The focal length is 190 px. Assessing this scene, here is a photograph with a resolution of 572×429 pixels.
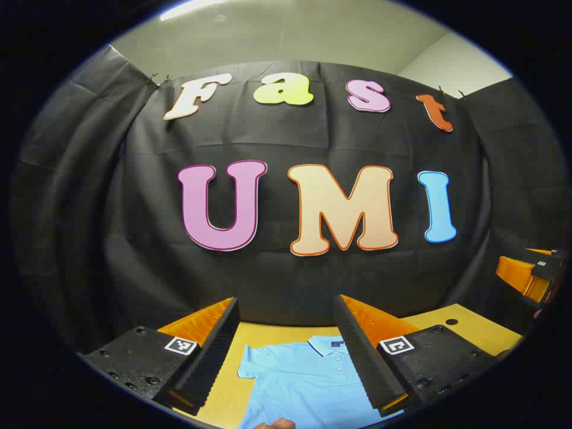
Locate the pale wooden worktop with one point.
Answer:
(471, 330)

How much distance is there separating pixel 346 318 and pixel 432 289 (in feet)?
2.208

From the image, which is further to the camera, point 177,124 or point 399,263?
point 177,124

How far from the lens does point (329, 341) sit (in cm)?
42.2

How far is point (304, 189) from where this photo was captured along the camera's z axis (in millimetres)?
552

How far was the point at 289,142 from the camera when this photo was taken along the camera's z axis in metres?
0.595

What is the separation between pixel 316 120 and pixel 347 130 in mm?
119

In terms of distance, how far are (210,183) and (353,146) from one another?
0.490 metres

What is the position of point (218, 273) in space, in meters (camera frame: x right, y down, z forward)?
(-0.216, 0.213, 0.552)

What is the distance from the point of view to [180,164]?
603mm

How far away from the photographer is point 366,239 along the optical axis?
0.519m

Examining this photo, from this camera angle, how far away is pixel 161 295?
0.544m

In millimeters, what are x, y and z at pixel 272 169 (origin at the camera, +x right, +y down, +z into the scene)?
(-42, -158, 572)

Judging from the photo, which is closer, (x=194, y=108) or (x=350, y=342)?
(x=350, y=342)

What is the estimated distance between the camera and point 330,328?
51.8 cm

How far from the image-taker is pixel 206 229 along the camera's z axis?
0.554 metres

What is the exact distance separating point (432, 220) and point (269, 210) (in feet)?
1.761

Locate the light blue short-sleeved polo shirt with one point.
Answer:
(305, 382)

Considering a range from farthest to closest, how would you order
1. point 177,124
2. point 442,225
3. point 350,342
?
point 177,124, point 442,225, point 350,342
